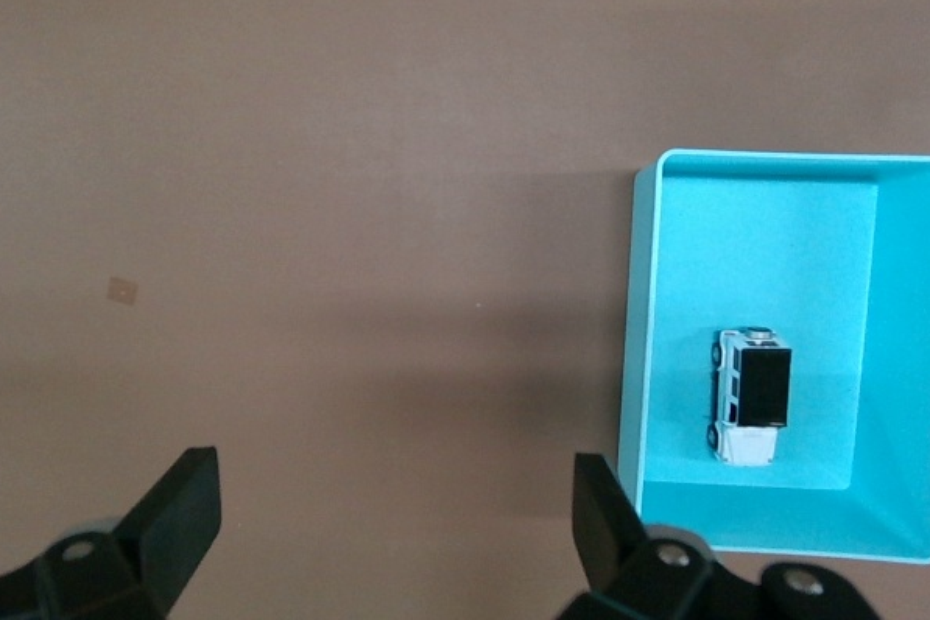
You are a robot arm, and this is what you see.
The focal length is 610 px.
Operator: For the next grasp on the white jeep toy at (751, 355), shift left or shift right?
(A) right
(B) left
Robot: (A)
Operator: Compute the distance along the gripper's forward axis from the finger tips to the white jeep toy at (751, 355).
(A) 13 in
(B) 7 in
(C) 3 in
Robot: (A)
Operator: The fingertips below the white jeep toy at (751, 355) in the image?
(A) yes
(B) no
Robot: (A)
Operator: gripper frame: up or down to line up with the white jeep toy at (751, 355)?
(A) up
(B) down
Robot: (B)
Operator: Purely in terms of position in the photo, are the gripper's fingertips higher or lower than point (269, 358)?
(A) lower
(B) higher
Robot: (A)
